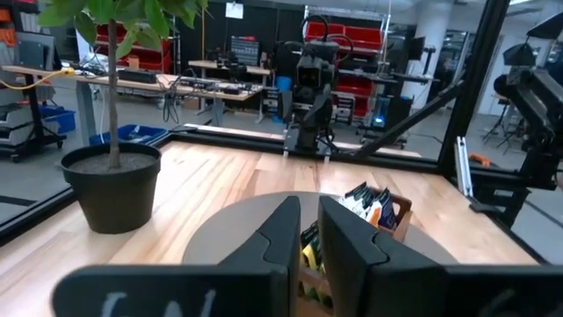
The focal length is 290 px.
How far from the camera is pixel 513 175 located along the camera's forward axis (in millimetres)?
736

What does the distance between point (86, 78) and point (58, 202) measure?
2069mm

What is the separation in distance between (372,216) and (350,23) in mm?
4397

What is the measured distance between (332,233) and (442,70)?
501.1 cm

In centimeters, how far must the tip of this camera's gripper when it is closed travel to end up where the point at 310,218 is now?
37.6

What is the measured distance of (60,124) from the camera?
2831 millimetres

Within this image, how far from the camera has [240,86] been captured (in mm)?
2282

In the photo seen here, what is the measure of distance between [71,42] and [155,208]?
3.287 metres

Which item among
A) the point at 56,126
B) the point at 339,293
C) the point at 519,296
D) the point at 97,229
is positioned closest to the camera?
the point at 519,296

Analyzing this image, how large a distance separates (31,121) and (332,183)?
299.9cm

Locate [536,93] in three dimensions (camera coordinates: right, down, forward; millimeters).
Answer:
(620, -165, 692)

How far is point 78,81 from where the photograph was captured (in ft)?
7.874

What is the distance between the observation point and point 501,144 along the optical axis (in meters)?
3.898

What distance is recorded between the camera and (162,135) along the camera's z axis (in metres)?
0.747

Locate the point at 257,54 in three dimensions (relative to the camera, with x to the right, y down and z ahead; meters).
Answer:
(-0.379, -1.528, 4.066)

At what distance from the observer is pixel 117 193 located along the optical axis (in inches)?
14.00

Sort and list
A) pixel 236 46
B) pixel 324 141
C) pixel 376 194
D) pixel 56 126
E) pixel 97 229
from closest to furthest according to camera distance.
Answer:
pixel 97 229
pixel 376 194
pixel 324 141
pixel 56 126
pixel 236 46

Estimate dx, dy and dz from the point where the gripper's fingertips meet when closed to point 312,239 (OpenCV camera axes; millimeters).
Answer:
(20, 63, 189)

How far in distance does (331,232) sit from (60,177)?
2770 millimetres

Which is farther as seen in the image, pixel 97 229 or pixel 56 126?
pixel 56 126

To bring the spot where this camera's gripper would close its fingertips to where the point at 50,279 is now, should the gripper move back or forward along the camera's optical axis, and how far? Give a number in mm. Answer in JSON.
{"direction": "forward", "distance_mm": 197}

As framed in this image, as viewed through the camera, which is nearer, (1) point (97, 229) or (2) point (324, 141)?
(1) point (97, 229)

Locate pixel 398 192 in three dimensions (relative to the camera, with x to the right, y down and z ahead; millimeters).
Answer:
(247, 68, 616)

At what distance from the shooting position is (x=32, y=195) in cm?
193.9

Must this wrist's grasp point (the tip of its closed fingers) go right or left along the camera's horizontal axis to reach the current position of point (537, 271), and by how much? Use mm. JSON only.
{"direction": "right", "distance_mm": 21}

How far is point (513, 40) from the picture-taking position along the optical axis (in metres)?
4.340
